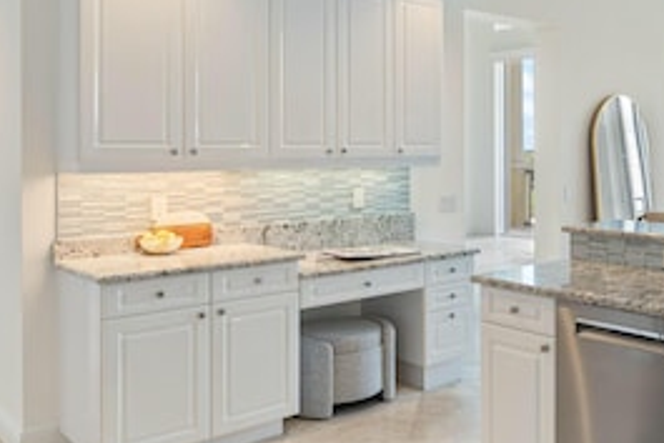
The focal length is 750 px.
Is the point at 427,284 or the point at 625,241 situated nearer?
the point at 625,241

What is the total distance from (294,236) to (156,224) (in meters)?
0.78

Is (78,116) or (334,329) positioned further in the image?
(334,329)

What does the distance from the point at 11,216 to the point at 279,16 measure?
1.55 metres

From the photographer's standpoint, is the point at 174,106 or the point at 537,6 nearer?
the point at 174,106

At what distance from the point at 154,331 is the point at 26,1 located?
156 cm

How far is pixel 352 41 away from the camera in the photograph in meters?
4.19

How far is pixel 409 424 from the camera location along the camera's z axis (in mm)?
3914

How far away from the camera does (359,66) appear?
424 cm

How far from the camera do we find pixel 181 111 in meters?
3.72

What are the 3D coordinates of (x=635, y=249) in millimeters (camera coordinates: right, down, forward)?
(1272, 121, 2989)

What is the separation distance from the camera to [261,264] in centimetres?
366

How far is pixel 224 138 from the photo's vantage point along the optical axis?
3838 mm

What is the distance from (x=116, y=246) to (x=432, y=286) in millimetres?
1652

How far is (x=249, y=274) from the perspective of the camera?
3656 mm

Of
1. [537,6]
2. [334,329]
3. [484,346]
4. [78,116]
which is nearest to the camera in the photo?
[484,346]

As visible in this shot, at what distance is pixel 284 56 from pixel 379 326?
157 cm

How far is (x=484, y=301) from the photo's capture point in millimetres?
2892

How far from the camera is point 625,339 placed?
237 cm

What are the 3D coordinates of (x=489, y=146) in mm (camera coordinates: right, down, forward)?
(2092, -993, 9677)

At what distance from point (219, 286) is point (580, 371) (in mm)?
1710

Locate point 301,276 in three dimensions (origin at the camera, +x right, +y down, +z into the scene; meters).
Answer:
(-0.12, 0.26, 3.85)

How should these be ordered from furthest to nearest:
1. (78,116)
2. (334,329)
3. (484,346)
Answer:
1. (334,329)
2. (78,116)
3. (484,346)
